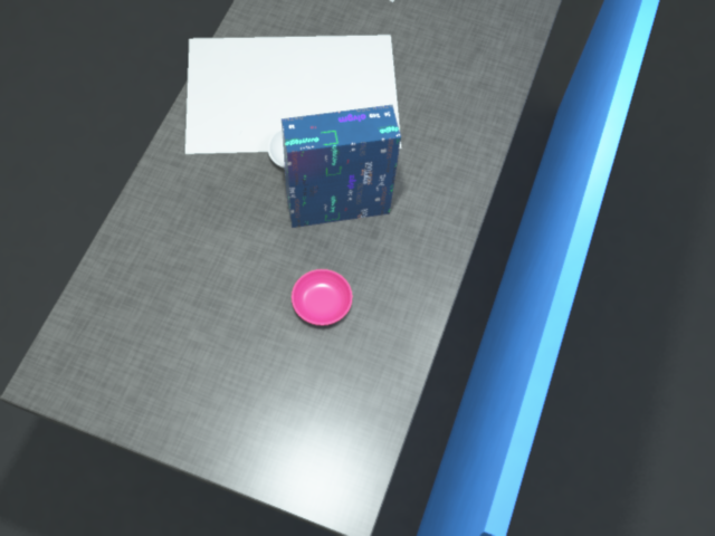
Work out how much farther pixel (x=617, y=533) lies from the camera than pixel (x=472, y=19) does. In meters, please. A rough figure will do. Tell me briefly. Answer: Close to 0.3 metres.
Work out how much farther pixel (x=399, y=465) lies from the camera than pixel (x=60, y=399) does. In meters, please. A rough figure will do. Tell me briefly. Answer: Close to 0.7 metres.
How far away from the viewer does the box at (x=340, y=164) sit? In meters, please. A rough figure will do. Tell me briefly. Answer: 1.3 metres or so.
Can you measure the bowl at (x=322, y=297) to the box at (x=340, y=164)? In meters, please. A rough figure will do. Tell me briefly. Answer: ~0.2 metres
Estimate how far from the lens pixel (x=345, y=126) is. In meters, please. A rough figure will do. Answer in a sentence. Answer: It's roughly 1.2 metres from the lens.
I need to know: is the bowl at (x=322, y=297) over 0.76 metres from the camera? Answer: yes
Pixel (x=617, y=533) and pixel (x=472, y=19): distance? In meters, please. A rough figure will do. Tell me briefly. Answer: Best guess: 1.2 metres.
